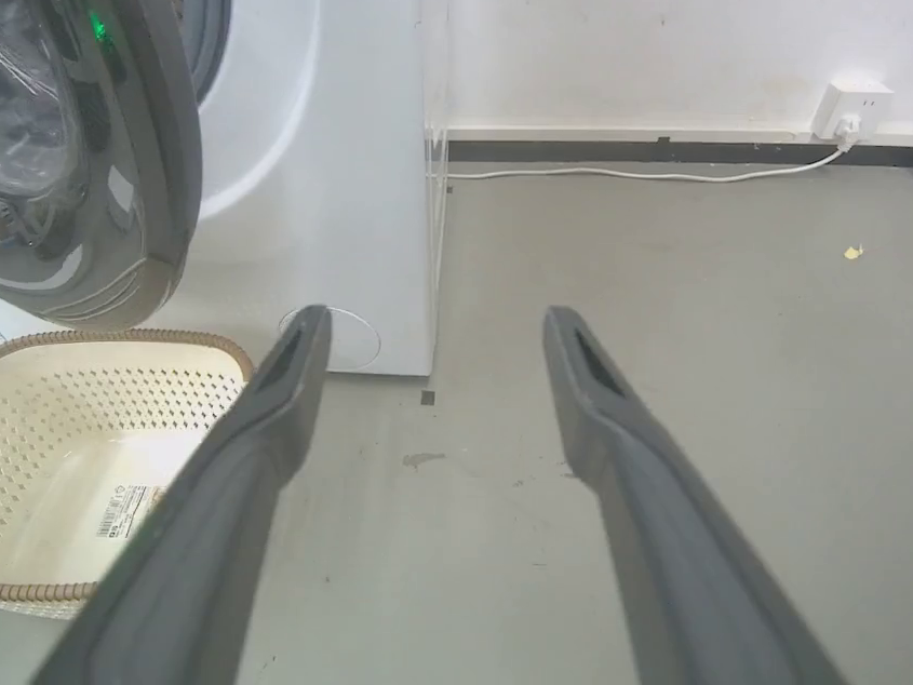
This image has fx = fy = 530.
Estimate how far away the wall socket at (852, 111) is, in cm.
90.6
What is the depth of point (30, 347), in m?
0.530
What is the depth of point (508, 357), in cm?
68.5
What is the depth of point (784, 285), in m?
0.750
